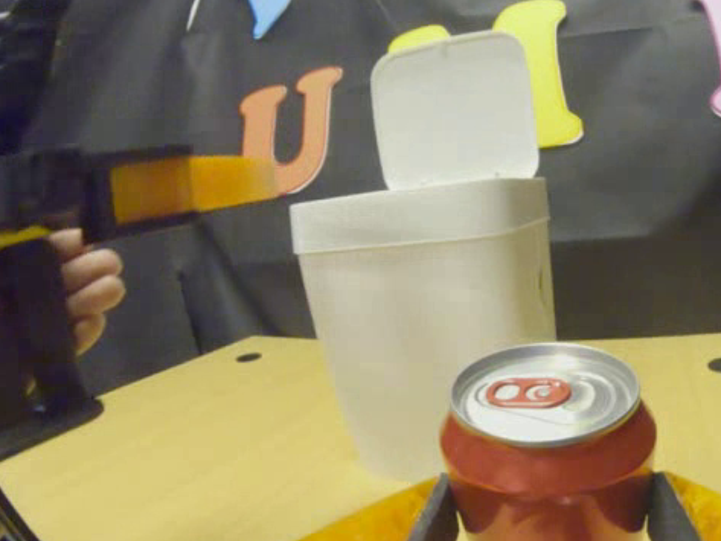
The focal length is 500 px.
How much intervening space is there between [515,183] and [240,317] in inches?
40.05

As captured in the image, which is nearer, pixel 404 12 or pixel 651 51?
pixel 651 51

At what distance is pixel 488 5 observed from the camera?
74.9 centimetres

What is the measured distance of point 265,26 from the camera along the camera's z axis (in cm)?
111.4

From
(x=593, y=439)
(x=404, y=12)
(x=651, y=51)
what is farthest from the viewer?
(x=404, y=12)

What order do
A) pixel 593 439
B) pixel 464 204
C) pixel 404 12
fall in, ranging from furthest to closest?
pixel 404 12, pixel 464 204, pixel 593 439

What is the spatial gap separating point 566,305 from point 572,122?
0.344 meters

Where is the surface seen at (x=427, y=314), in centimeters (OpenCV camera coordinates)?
(5.3, 4.0, 38.2)

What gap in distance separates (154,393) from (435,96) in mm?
753

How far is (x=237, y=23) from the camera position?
117.5 cm

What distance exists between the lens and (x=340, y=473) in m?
0.478

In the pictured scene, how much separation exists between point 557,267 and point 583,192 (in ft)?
0.475

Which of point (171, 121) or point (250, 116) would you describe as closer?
point (250, 116)

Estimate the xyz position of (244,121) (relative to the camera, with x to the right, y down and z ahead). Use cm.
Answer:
(-32.1, -40.7, 115.9)

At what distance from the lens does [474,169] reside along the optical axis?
1.714ft

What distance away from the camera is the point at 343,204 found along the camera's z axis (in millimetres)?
398

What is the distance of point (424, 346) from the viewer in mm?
392

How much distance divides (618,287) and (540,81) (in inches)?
16.17

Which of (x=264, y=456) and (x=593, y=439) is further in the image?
(x=264, y=456)

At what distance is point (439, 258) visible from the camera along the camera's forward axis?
36.5 centimetres

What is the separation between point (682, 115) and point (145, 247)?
1293mm

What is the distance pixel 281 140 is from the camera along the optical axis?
3.563 feet

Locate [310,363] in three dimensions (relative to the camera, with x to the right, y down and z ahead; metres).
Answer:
(-0.102, 0.191, 0.896)
